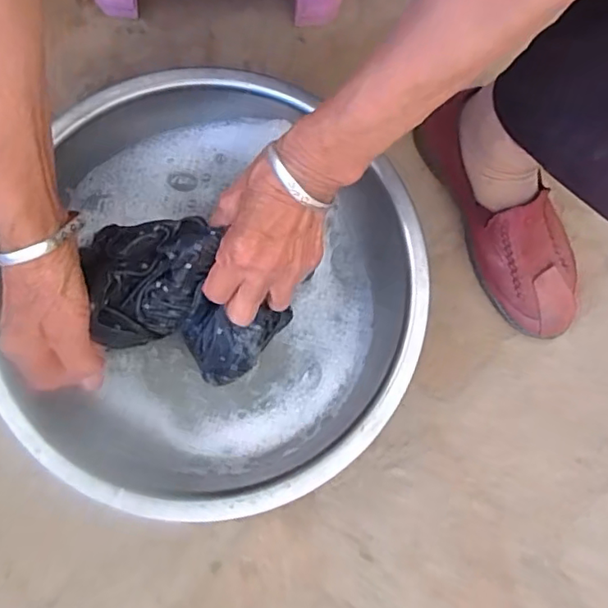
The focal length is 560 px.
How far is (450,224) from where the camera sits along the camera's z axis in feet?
1.897

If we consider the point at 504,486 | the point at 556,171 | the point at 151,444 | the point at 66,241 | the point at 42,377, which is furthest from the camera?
the point at 504,486

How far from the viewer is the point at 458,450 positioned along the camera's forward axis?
21.35 inches

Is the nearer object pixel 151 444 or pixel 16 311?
pixel 16 311

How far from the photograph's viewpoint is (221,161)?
504 millimetres

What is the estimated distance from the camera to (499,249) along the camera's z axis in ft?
1.691

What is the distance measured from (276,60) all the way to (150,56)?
138mm

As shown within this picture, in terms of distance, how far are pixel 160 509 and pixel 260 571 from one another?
14.6 cm

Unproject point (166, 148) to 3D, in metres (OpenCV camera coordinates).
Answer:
(-0.132, -0.149, 0.506)

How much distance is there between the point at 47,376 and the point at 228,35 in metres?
0.406

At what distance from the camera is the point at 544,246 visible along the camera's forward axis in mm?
522

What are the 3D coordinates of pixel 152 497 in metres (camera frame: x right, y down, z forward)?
(-0.107, 0.131, 0.400)

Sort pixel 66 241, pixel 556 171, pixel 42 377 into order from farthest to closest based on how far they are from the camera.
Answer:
pixel 556 171
pixel 42 377
pixel 66 241

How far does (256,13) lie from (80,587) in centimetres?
58.0

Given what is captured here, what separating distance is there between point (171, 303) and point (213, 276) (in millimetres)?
49

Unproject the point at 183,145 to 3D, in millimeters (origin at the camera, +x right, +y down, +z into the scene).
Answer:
(-116, -152, 506)

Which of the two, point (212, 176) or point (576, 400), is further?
point (576, 400)

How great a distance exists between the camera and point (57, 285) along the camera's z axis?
0.335 meters

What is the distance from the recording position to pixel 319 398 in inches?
19.41

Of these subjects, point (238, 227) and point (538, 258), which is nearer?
point (238, 227)

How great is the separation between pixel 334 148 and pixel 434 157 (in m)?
0.250

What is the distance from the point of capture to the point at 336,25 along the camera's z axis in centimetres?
59.6

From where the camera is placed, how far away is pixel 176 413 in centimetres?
49.3
